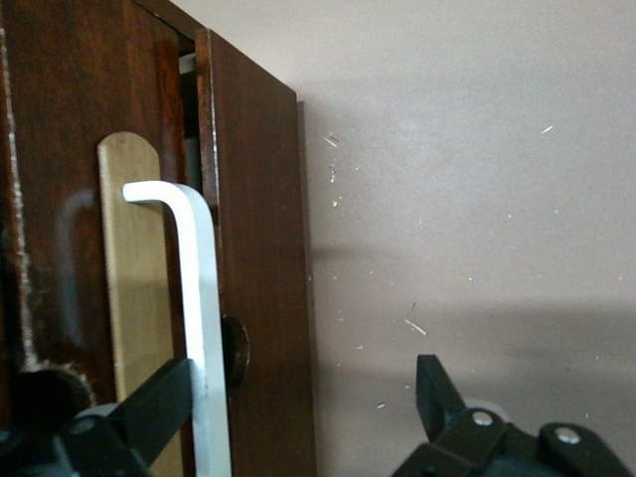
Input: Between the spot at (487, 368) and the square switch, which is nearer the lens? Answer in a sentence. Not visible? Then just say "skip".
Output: skip
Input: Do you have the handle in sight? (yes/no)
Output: yes
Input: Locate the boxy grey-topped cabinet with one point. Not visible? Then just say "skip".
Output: skip
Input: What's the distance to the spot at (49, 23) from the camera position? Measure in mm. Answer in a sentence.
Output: Its depth is about 128 millimetres.
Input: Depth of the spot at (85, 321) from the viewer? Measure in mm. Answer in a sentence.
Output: It's roughly 132 millimetres from the lens.
